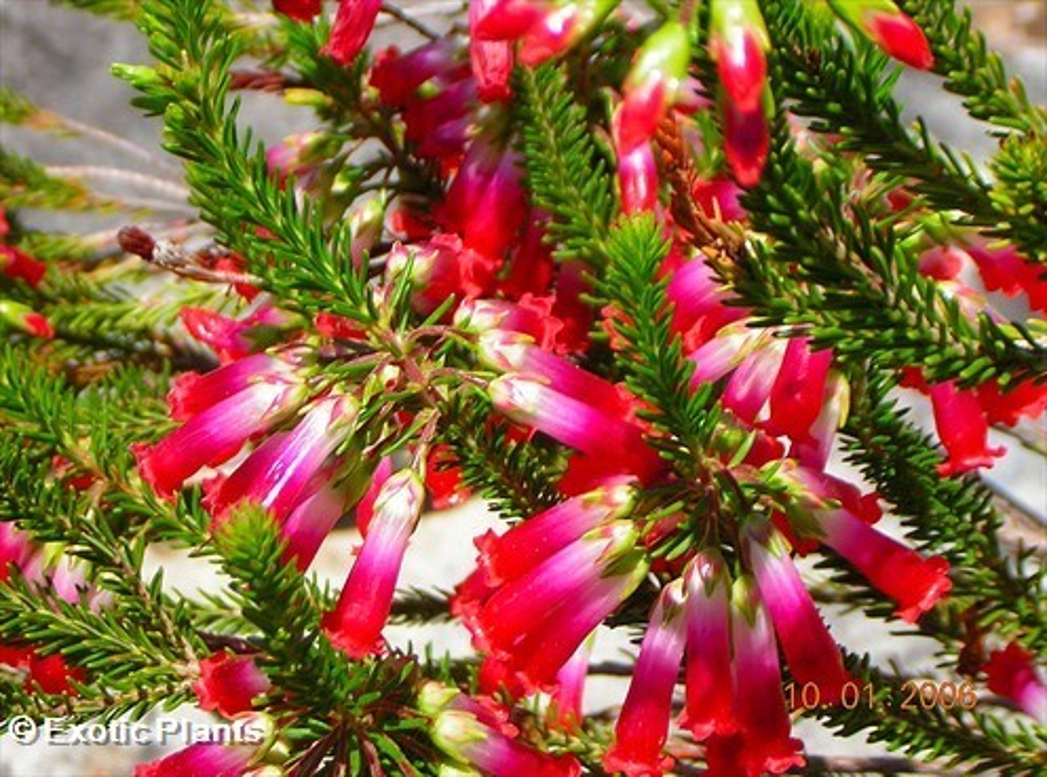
spatial distance pixel x=528, y=220 to the red tubular flower located at x=708, y=649 - 8.5 cm
pixel x=824, y=216 distance to camera - 24.0 cm
distance camera to the red tubular flower located at x=708, y=649 - 26.8 cm
pixel x=205, y=438 camera range - 27.5 cm
